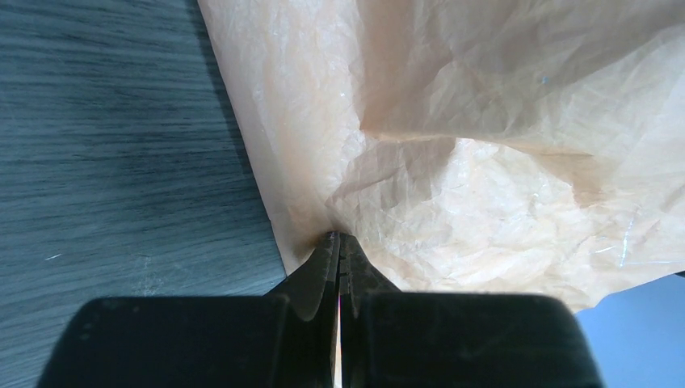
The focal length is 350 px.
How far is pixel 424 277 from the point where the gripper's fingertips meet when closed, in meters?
0.052

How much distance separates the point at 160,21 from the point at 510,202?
0.149m

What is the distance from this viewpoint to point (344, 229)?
0.450ft

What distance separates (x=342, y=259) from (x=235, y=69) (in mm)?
63

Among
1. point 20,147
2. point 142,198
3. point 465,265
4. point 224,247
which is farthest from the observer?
point 465,265

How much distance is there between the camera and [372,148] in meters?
0.123

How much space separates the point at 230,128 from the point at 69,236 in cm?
5.1

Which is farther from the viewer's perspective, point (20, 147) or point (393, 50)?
point (393, 50)

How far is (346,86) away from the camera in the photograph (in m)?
0.107

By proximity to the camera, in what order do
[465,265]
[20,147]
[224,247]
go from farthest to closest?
[465,265] → [224,247] → [20,147]

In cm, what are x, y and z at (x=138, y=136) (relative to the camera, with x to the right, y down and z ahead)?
(-5.1, -1.5, 8.7)

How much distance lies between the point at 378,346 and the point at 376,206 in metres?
0.103

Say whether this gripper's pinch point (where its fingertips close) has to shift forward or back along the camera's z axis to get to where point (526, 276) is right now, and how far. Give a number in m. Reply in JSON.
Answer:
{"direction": "forward", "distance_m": 0.056}

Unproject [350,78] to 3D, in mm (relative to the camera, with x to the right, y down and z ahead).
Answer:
(3, -36, 107)

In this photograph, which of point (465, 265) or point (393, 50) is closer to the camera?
point (393, 50)

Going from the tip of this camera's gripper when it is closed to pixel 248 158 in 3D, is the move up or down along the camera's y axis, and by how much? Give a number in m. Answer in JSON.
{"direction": "up", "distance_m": 0.030}

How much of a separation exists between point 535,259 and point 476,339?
7.60 inches

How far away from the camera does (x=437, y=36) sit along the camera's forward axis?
0.350 feet

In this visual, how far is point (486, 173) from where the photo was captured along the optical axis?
14.5 centimetres

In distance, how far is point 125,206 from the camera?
0.095 m

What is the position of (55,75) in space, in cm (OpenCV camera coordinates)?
(-6.0, -2.5, 7.2)

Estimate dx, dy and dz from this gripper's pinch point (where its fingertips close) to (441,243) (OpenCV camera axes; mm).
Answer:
(48, 4, 8)

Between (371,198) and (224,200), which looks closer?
(224,200)

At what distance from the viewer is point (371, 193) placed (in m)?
0.131

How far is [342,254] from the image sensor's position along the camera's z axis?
0.375 feet

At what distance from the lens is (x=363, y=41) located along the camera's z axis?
10.2 cm

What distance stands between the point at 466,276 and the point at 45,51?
0.183 metres
